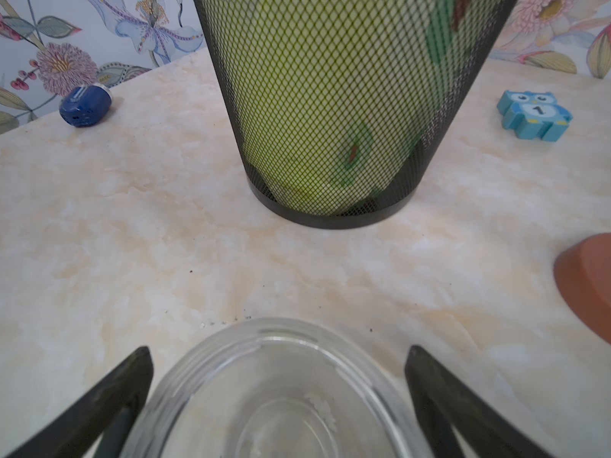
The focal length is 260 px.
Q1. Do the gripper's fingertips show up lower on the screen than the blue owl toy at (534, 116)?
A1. yes

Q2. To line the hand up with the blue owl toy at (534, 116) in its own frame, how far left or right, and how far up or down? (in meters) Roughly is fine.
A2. right by 0.27 / up by 0.06

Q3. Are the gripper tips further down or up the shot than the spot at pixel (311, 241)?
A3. down

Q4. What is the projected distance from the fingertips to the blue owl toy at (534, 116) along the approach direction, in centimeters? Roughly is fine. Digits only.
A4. 23

